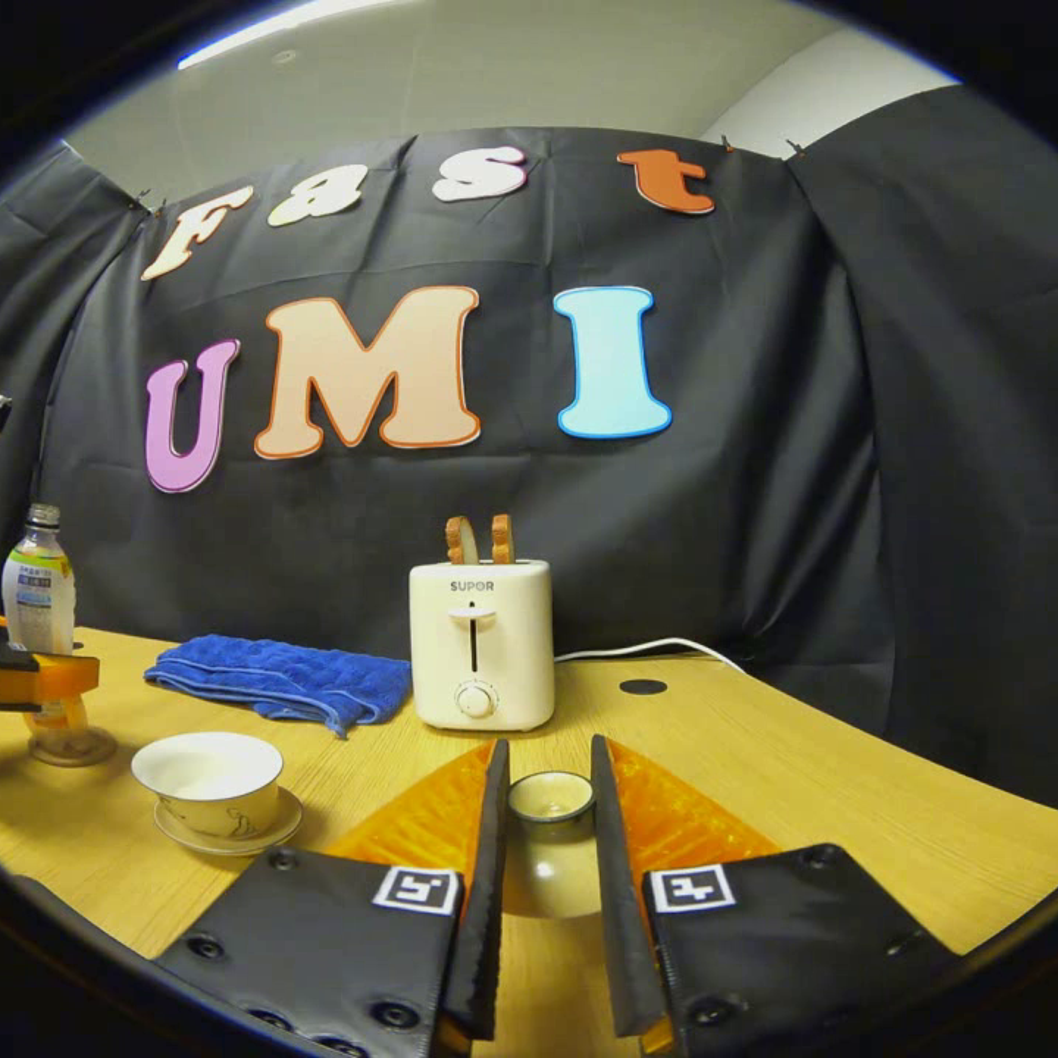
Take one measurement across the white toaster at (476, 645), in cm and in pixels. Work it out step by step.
True size ≈ 12.7 cm
Edges: (412, 648), (552, 643)
Apparent size = √((552 − 412)² + (648 − 643)²) = 140 px
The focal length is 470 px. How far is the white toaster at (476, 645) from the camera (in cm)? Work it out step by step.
Depth = focal length × true size / apparent size = 470 × 12.7 / 140 = 42.6 cm
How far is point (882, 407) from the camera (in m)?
0.55
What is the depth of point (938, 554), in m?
0.46
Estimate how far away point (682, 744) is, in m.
0.35
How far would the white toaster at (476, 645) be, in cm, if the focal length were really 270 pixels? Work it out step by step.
Depth = focal length × true size / apparent size = 270 × 12.7 / 140 = 24.5 cm
